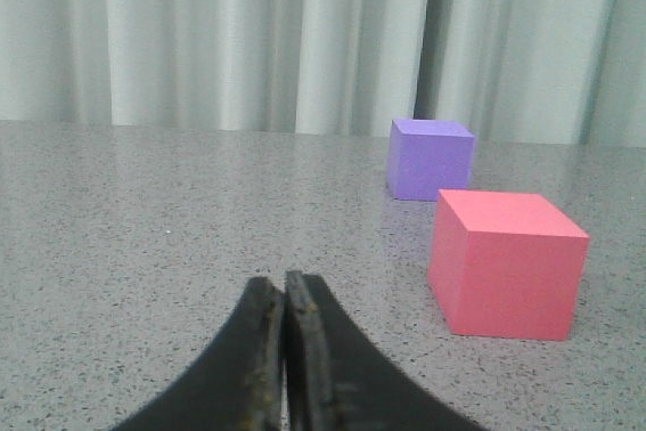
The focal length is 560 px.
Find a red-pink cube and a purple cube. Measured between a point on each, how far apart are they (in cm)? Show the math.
Red-pink cube: at (507, 265), depth ≈ 28.3 cm
Purple cube: at (431, 160), depth ≈ 47.7 cm
Gap across the image ≈ 6.3 cm
Depth gap = 47.7 − 28.3 = 19.4 cm
Total distance = √(gap across the image² + depth gap²) = √(6.3² + 19.4²) = 20.4 cm
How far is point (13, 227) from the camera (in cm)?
40.0
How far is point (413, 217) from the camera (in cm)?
45.1
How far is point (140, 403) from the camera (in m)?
0.238
